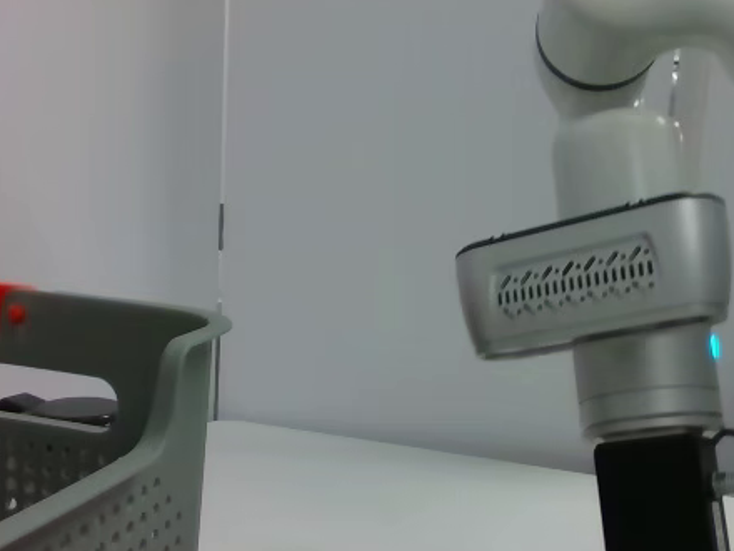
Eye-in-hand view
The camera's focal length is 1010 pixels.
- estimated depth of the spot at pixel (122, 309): 459 mm
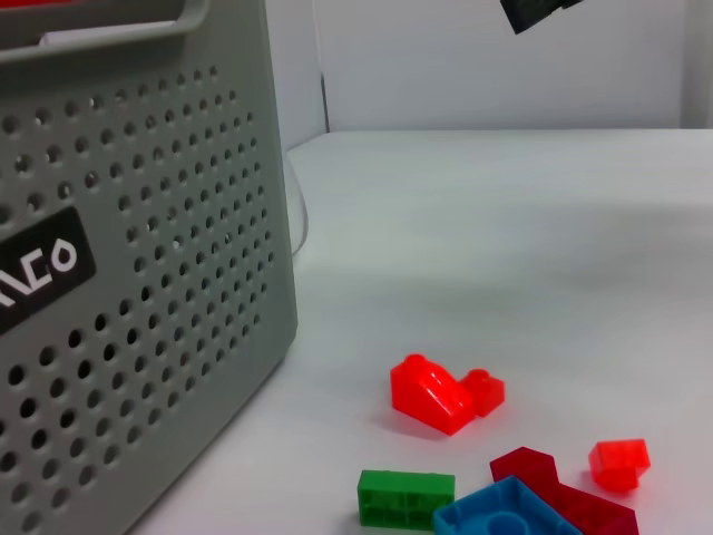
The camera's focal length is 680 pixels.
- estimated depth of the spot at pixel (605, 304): 356 mm
